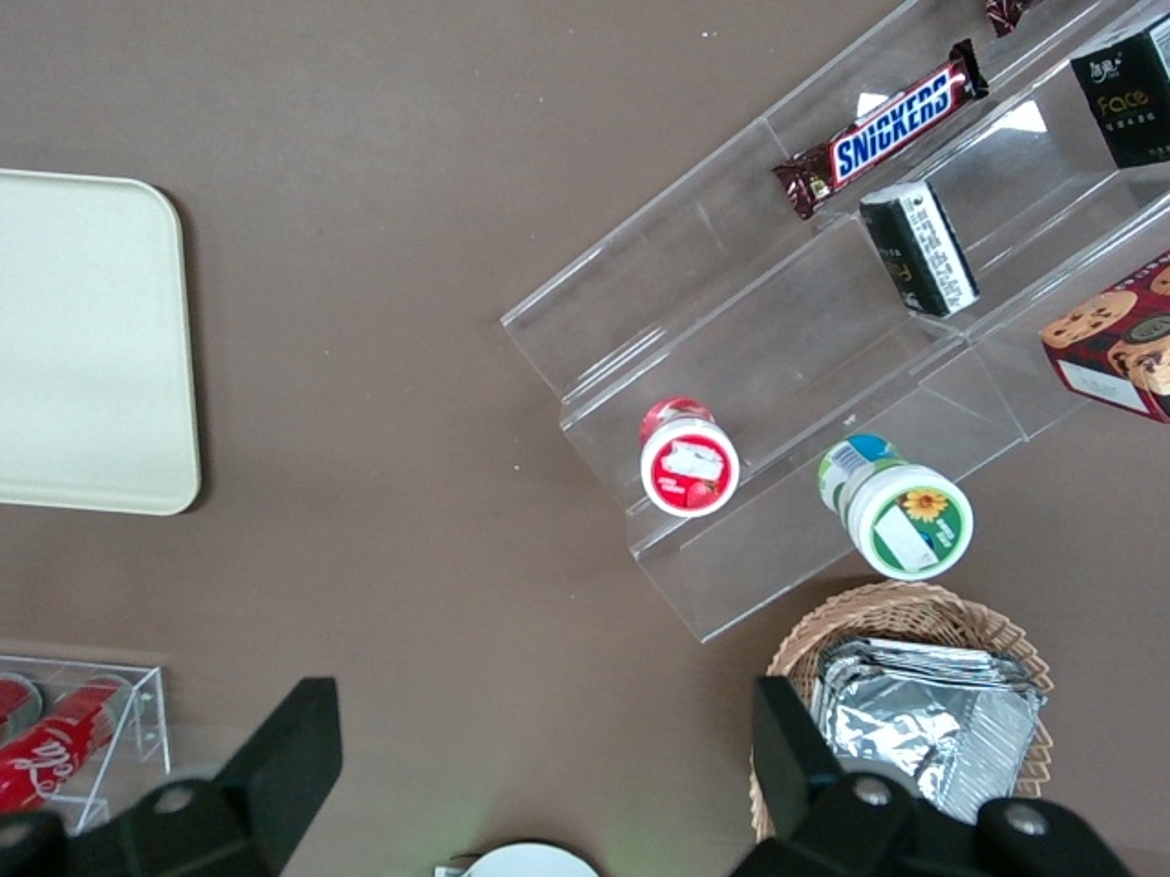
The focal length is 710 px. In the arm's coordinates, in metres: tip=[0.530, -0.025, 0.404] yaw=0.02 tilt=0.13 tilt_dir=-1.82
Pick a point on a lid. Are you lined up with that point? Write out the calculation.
Lid: pixel (688, 457)
Where the gripper would land: (597, 397)
Offset right in the picture ~ 0.053 m
Offset up in the picture ~ -0.018 m
Picture right, in the arm's axes = (cos(yaw), sin(yaw)) = (cos(0.02), sin(0.02)) = (1.000, 0.020)
Picture up, in the arm's axes = (-sin(yaw), cos(yaw)) = (-0.020, 1.000)
Move = offset right * picture right + offset up * picture up = 0.053 * (1.000, 0.020) + (-0.018) * (-0.020, 1.000) = (0.053, -0.017) m
Target = tip + move = (0.530, -0.025) + (0.053, -0.017) = (0.583, -0.042) m
Distance to move = sqrt(0.053**2 + (-0.017)**2) = 0.056 m
Lined up (within 0.02 m)? 0.056 >= 0.02, so no
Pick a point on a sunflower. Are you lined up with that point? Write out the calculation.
Sunflower: pixel (924, 507)
Where the gripper would land: (597, 397)
Offset right in the picture ~ 0.160 m
Offset up in the picture ~ -0.026 m
Picture right, in the arm's axes = (cos(yaw), sin(yaw)) = (cos(0.02), sin(0.02)) = (1.000, 0.020)
Picture up, in the arm's axes = (-sin(yaw), cos(yaw)) = (-0.020, 1.000)
Move = offset right * picture right + offset up * picture up = 0.160 * (1.000, 0.020) + (-0.026) * (-0.020, 1.000) = (0.161, -0.023) m
Target = tip + move = (0.530, -0.025) + (0.161, -0.023) = (0.691, -0.048) m
Distance to move = sqrt(0.161**2 + (-0.023)**2) = 0.163 m
Lined up (within 0.02 m)? 0.163 >= 0.02, so no
